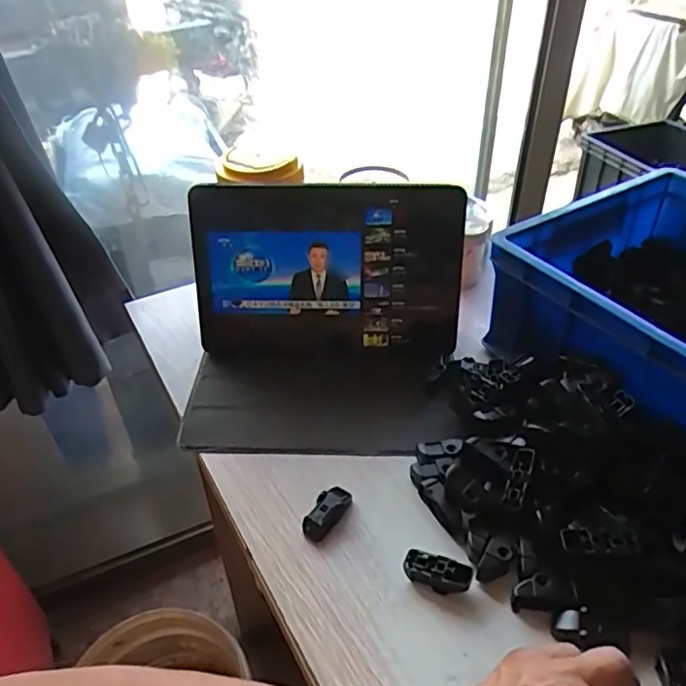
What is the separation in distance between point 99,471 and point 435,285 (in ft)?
2.797

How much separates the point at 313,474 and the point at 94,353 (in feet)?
1.025

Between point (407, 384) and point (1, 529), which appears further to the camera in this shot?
point (1, 529)

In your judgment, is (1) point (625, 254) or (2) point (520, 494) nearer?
(2) point (520, 494)

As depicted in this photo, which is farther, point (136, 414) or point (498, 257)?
point (136, 414)

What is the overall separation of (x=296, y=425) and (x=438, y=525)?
17.6 cm

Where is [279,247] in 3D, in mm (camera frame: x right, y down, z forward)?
(-60, -90, 558)

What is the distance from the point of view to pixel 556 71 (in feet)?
3.074

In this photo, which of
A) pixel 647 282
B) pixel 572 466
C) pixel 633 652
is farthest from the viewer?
pixel 647 282

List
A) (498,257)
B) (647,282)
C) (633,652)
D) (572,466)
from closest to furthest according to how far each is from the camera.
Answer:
(633,652) → (572,466) → (498,257) → (647,282)

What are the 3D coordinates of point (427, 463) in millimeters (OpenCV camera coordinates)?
(68, 98, 479)

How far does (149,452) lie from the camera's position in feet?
4.653

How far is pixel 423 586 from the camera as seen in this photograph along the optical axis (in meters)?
0.415

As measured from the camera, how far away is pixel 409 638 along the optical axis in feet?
1.270

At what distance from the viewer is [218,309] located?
22.85 inches

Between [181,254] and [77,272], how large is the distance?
0.462 meters

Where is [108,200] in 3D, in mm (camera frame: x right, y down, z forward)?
(-408, -248, 1034)

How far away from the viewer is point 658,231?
26.28 inches

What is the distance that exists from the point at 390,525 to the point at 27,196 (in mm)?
452

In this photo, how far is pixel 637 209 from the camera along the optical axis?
63.0 cm

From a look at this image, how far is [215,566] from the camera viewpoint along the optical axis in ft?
4.077

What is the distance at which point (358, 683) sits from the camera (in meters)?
0.368

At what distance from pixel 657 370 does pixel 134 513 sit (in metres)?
1.261
